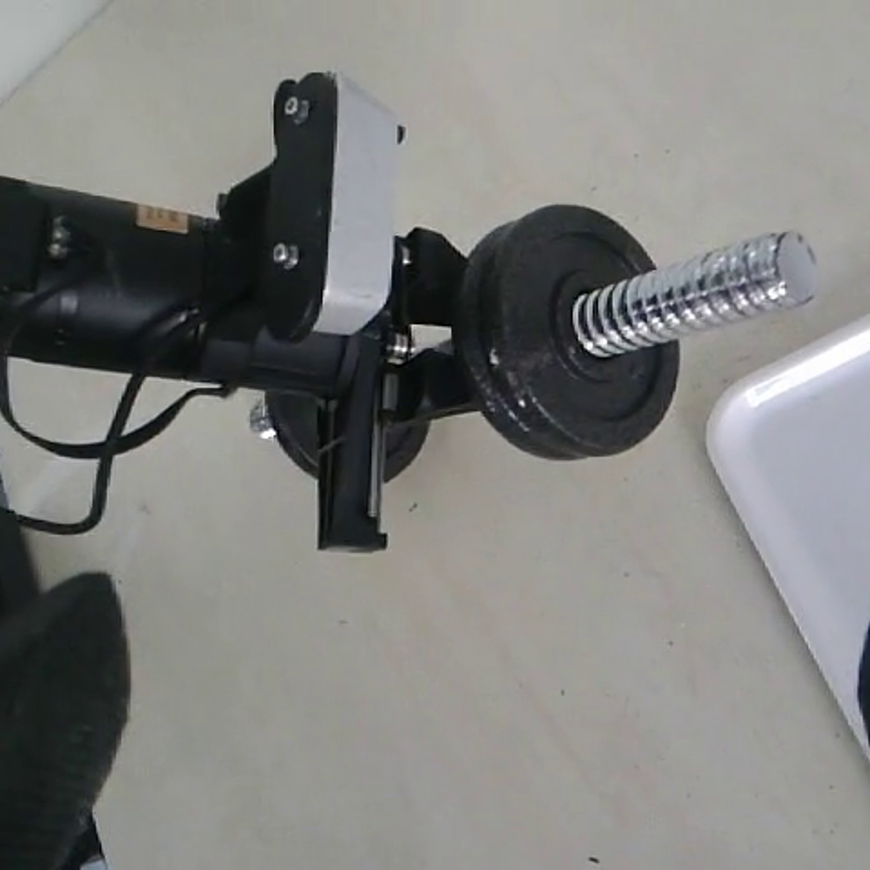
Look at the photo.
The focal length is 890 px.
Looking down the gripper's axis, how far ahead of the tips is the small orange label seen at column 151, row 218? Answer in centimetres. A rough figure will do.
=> The small orange label seen at column 151, row 218: 18 cm.
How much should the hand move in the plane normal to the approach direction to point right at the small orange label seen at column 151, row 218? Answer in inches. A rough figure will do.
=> Go 4 in left and 1 in up.
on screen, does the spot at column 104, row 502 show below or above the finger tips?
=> The spot at column 104, row 502 appears above the finger tips in the picture.
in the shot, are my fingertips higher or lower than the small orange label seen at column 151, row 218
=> The fingertips are lower in the shot.
